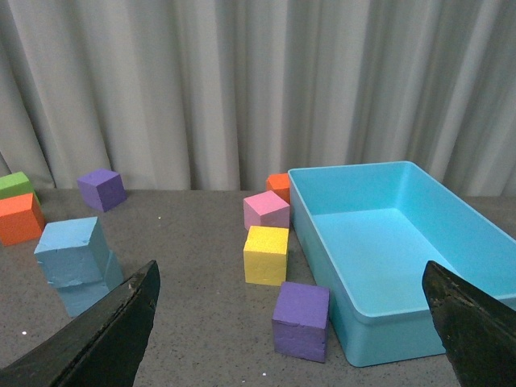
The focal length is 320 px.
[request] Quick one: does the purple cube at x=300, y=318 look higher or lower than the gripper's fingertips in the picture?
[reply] The purple cube at x=300, y=318 is lower in the picture.
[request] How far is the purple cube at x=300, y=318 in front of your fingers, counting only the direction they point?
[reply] Along the gripper's pointing direction, the purple cube at x=300, y=318 lies ahead of the fingertips by 15.8 cm.
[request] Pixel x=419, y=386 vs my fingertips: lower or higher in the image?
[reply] In the image, pixel x=419, y=386 appears lower than the fingertips.
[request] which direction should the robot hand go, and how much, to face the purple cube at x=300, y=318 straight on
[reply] To center the purple cube at x=300, y=318 on the tool axis, the gripper moves 3.7 cm to the right and 21.6 cm down.
